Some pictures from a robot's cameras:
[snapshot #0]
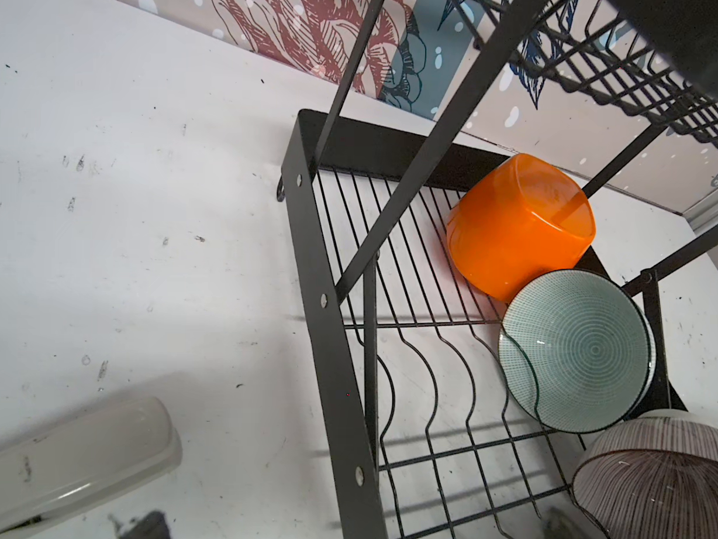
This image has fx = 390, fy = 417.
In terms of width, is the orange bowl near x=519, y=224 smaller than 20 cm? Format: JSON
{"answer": true}
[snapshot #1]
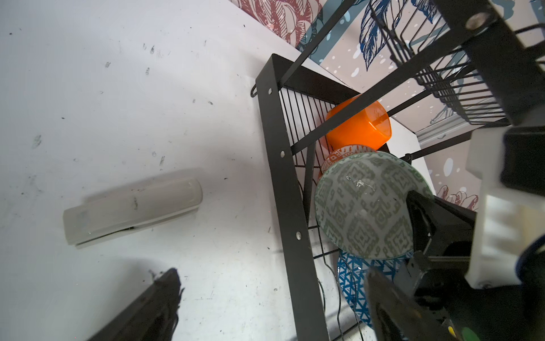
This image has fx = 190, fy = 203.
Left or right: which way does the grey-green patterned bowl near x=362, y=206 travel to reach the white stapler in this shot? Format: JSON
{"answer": "left"}
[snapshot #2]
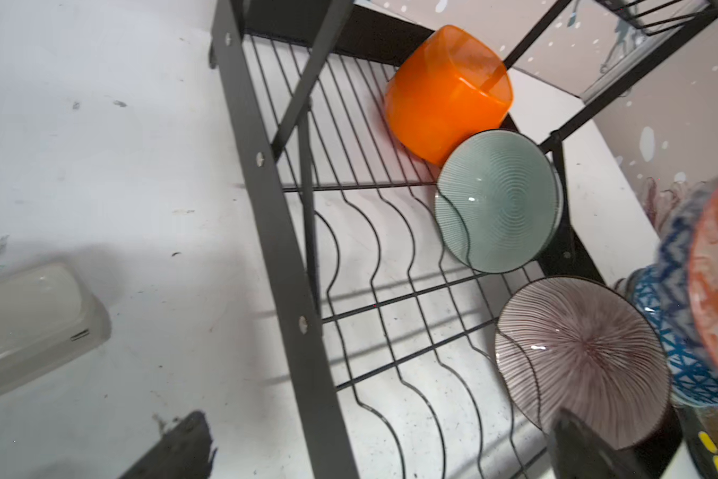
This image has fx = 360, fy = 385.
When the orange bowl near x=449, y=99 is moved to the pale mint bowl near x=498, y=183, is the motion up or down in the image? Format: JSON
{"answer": "down"}
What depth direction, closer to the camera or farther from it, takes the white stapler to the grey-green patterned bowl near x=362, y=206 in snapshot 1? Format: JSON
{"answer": "farther"}
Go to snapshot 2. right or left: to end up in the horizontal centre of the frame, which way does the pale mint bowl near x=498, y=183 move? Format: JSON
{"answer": "left"}
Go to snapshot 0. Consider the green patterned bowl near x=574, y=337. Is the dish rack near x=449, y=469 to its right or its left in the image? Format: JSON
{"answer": "left"}
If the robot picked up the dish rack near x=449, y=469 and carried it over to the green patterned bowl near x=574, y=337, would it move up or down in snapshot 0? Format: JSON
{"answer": "up"}
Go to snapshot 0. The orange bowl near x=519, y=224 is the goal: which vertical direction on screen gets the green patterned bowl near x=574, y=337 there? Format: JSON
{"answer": "up"}
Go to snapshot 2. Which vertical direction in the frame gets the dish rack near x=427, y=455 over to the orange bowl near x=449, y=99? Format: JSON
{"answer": "up"}
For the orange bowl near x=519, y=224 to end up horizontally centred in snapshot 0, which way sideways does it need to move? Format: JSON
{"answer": "left"}
